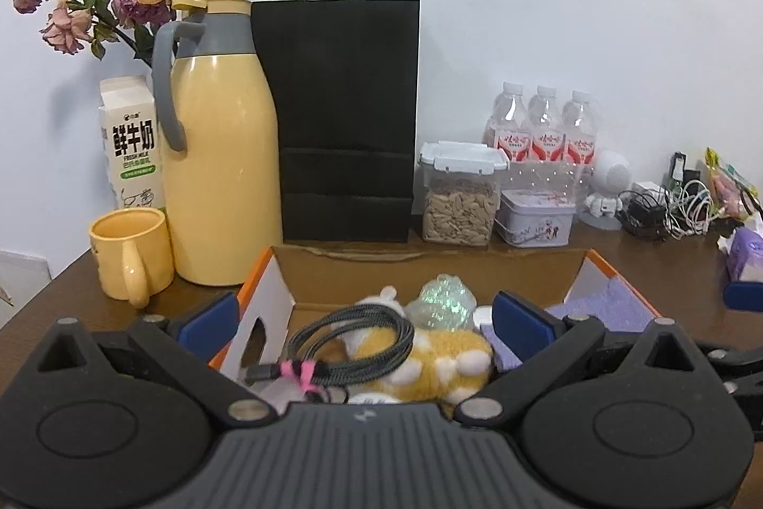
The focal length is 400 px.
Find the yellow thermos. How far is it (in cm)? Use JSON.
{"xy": [221, 160], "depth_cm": 38.4}
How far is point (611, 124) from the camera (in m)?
0.62
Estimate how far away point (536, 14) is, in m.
0.56
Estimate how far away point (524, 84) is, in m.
0.60
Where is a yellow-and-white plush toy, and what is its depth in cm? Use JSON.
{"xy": [449, 357], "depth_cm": 25.8}
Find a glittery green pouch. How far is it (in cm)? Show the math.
Pixel: (444, 301)
Edge pixels: (413, 300), (476, 303)
Size in pixels = sqrt((476 - 413)^2 + (303 - 300)^2) = 63 px
Actual size: about 5.3 cm
Distance = focal length * actual size / size in pixels = 400 * 5.3 / 63 = 33.7 cm
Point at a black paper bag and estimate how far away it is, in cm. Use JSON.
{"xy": [343, 117], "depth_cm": 51.3}
